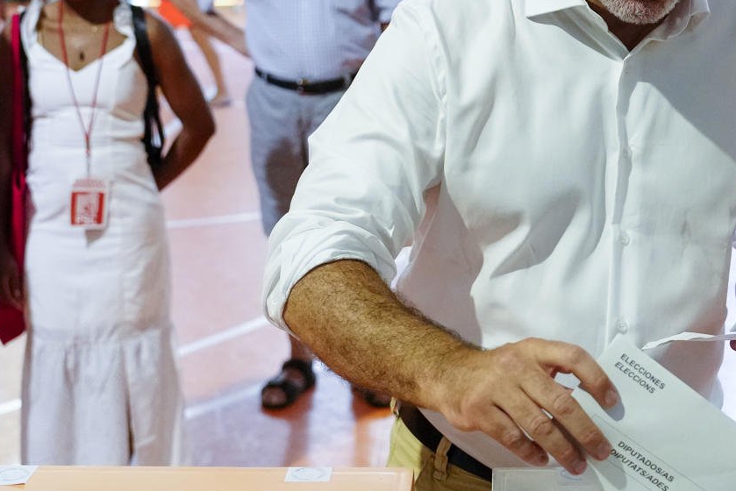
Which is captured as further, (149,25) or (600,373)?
(149,25)

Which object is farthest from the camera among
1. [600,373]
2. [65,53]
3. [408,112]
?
[65,53]

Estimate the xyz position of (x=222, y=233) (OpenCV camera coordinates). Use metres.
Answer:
(-0.79, -0.07, 8.38)

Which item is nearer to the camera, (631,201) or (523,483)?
(523,483)

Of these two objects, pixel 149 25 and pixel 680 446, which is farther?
pixel 149 25

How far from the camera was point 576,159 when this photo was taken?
223 centimetres

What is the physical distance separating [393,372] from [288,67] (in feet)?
13.7

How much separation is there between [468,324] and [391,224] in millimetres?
323

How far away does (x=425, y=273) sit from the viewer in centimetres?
236

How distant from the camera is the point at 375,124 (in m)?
2.18

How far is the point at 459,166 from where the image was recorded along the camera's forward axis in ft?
7.29

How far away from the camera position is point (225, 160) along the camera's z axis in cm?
1054

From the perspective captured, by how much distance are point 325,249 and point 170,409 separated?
2.46 metres

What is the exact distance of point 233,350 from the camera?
6447 mm

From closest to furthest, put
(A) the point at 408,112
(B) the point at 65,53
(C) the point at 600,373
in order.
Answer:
(C) the point at 600,373 < (A) the point at 408,112 < (B) the point at 65,53

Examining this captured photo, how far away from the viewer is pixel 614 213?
2243 millimetres

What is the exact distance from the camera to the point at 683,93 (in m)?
2.28

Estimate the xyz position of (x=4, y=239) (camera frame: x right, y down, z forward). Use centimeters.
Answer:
(-101, -2, 430)

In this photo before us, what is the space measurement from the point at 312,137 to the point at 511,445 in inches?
26.1

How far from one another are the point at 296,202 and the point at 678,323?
24.0 inches

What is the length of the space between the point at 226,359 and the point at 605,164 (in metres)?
4.22

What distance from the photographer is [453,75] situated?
2.21 metres

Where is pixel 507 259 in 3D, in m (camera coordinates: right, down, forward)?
(0.21, 0.02, 2.24)
